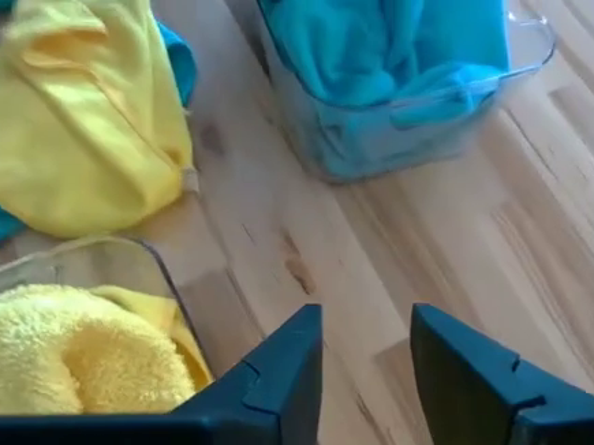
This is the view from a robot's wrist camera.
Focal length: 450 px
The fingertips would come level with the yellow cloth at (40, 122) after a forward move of 0.21 m.
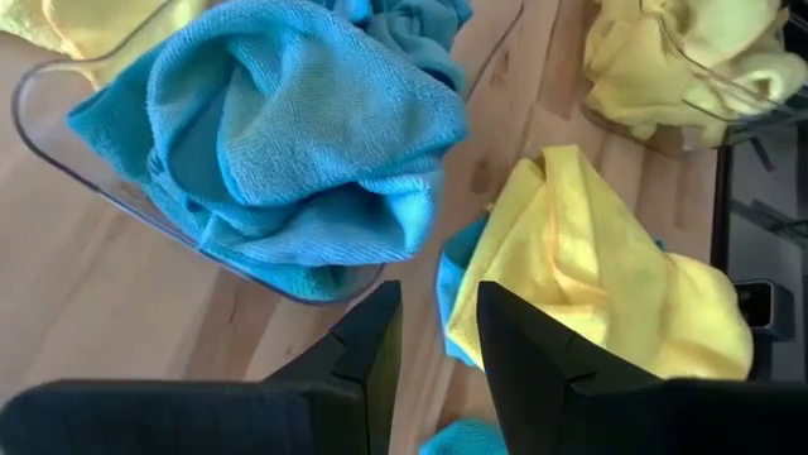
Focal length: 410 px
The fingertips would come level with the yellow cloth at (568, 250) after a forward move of 0.19 m.
